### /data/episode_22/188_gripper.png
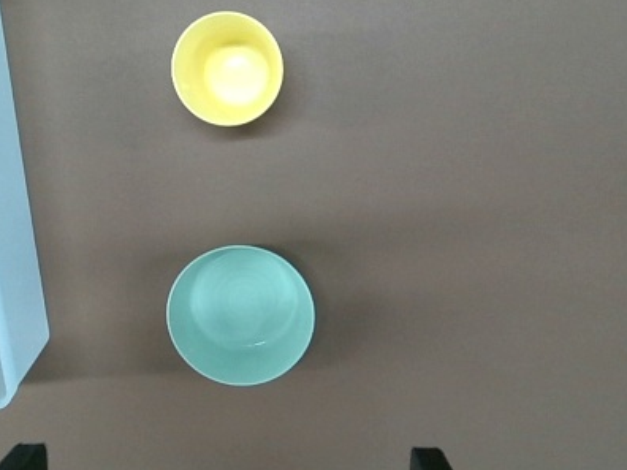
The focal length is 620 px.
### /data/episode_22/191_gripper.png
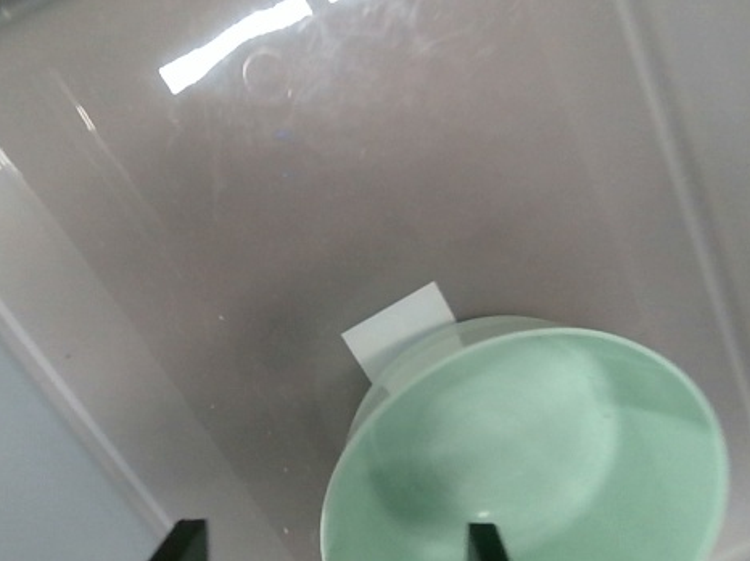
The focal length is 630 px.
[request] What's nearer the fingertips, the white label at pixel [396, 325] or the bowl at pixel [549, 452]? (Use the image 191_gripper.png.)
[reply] The white label.
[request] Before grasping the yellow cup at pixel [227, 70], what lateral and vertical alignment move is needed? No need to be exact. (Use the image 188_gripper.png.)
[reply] Left by 3 cm and up by 16 cm.
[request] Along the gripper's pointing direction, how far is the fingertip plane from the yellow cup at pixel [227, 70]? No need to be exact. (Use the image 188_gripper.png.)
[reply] 34 cm.
